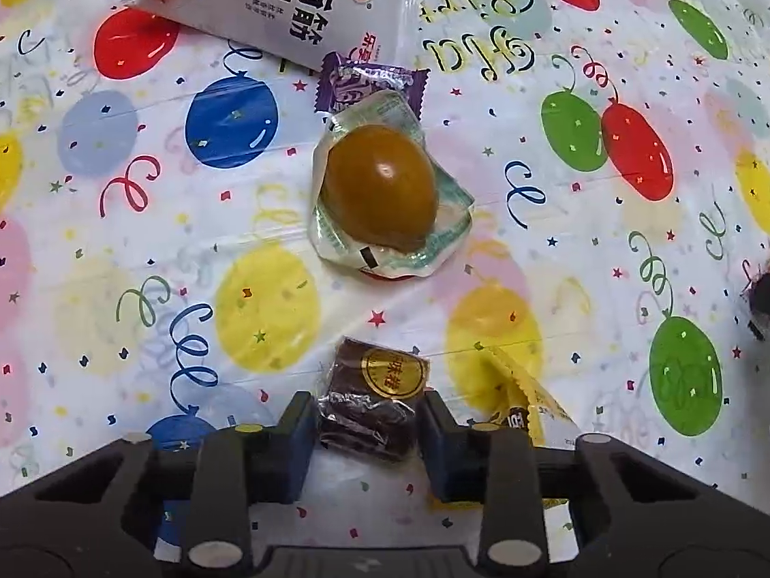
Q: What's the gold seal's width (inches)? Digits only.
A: 0.7
